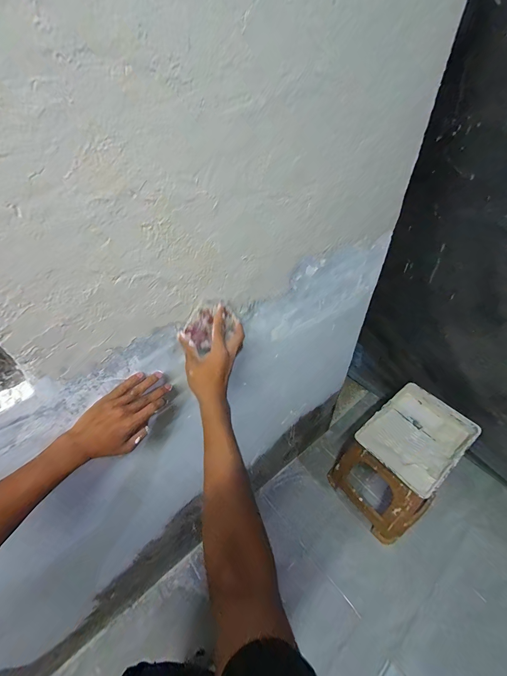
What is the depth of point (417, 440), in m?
1.018
